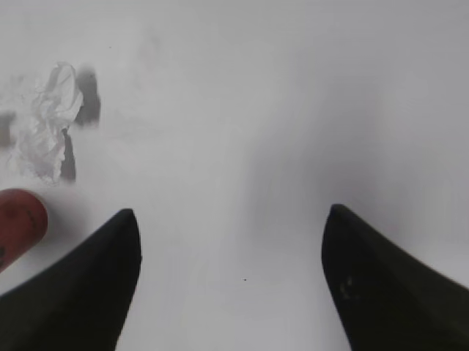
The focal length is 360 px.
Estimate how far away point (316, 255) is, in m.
0.339
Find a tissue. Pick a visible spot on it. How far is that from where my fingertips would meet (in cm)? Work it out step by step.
Where the fingertips would meet: at (232, 237), depth ≈ 12.1 cm
Tissue: at (38, 155), depth ≈ 29.3 cm
Forward = object depth - fingertip depth = 29.3 - 12.1 = 17.2 cm
Right of the fingertips ≈ -15.8 cm
Down from the fingertips ≈ -3.1 cm
Straight-line distance = √(forward² + right² + down²) = √(17.2² + (-15.8)² + (-3.1)²) = 23.6 cm
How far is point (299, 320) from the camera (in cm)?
34.9
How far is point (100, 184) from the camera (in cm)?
31.9
